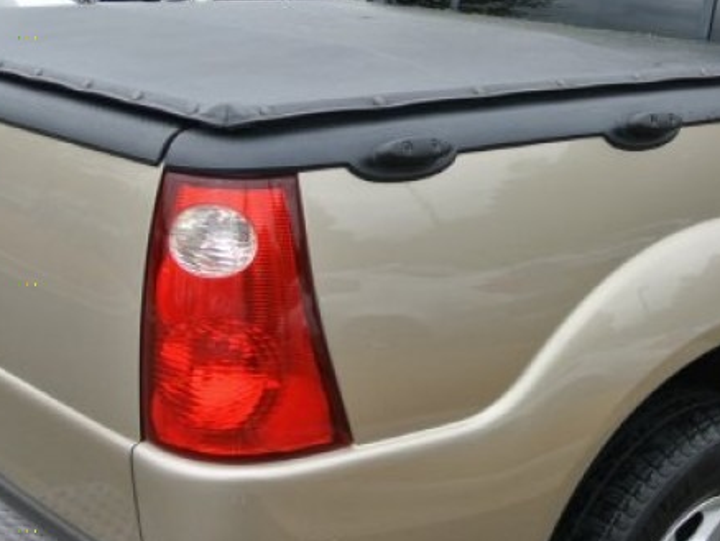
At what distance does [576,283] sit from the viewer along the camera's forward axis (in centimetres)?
210

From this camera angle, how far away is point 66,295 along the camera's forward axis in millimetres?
2075

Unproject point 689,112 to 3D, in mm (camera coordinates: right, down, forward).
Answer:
(583, -281, 2285)

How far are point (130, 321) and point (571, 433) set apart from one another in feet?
2.36

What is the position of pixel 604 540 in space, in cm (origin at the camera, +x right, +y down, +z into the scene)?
(43, 48, 226)

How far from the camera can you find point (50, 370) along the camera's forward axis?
2144mm

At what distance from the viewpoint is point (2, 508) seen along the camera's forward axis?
2343 mm

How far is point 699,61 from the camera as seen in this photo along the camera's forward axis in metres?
2.65

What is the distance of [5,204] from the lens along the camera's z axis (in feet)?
7.23

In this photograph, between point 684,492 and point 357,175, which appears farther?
point 684,492

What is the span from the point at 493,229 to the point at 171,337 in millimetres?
504

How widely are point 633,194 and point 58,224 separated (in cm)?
92

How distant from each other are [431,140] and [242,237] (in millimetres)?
319

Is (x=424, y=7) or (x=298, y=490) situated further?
(x=424, y=7)

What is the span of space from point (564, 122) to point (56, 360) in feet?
2.91

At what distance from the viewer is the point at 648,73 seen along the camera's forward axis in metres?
2.32

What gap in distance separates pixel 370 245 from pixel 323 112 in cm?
21

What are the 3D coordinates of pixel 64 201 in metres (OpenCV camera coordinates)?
(-0.44, -0.10, 2.07)

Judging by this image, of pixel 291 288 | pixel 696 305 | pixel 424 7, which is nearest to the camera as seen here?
pixel 291 288

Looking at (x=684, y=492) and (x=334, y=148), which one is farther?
(x=684, y=492)

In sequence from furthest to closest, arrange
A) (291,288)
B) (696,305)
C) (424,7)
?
(424,7)
(696,305)
(291,288)

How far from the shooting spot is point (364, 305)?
1904mm

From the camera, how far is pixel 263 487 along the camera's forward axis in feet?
6.20
